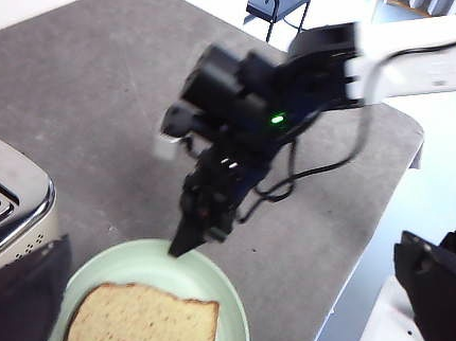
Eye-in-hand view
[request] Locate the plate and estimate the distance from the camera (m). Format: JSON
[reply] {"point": [233, 322], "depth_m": 0.538}
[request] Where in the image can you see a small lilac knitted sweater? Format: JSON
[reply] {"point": null}
